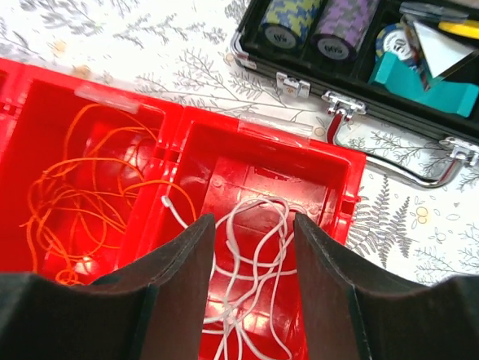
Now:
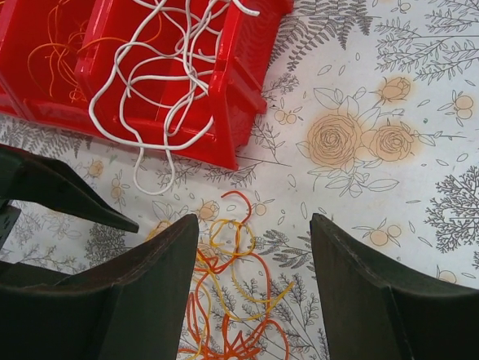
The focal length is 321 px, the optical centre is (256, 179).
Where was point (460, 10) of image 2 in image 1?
out of view
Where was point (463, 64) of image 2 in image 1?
out of view
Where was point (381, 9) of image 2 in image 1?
[420, 233]
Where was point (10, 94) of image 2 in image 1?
out of view
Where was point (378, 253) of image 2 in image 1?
on the gripper
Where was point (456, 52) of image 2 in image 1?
out of view
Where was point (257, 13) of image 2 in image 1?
hidden
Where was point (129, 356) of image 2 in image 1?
on the gripper
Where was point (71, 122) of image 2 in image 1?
hidden
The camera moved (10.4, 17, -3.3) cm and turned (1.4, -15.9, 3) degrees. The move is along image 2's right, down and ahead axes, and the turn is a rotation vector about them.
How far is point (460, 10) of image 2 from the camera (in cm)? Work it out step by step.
Match in image 1: out of view, so can't triangulate
Depth by eye ≈ 22.1 cm
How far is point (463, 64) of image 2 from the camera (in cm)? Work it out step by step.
Match in image 1: out of view, so can't triangulate
Depth by eye ≈ 21.6 cm
